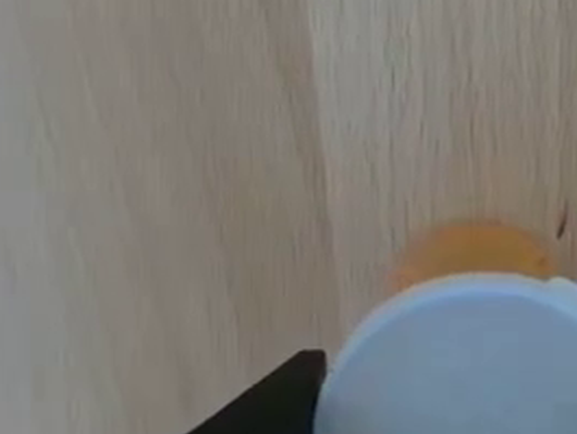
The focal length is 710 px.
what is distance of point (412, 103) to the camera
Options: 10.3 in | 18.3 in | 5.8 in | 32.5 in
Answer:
5.8 in
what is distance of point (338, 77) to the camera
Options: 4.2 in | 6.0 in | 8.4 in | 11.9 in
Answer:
6.0 in
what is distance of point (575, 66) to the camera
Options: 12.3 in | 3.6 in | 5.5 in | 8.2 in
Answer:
5.5 in
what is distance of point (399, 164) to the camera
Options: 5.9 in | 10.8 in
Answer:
5.9 in
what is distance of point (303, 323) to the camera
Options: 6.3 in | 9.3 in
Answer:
6.3 in
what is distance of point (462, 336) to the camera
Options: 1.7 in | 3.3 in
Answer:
3.3 in
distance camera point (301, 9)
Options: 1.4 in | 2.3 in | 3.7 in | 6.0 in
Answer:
6.0 in
